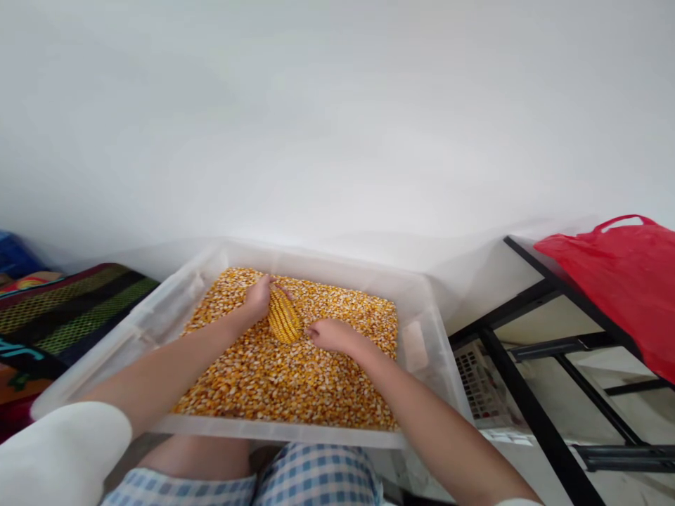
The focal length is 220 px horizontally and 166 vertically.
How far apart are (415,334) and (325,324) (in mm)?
215

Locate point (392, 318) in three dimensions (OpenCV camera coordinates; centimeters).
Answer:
(14.4, 22.7, 57.2)

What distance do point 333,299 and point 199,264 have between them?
30.7 cm

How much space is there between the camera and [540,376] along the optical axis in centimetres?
75.1

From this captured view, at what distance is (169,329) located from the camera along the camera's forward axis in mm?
404

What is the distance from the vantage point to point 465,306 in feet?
2.169

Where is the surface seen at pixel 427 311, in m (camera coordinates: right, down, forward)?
(0.188, 0.161, 0.453)

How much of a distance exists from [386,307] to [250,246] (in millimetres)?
402

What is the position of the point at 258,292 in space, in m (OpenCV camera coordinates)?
(-0.153, 0.100, 0.442)

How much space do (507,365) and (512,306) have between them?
153 mm

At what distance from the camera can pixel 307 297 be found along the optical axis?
1.817ft

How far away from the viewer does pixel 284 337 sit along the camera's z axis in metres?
0.463

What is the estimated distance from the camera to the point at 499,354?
1.450 feet

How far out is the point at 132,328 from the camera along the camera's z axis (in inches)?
12.41

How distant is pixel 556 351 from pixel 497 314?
11.8cm

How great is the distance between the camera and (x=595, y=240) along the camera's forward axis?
28.6 cm

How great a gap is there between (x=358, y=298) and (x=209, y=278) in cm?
34.9

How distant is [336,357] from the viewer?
46.5 centimetres
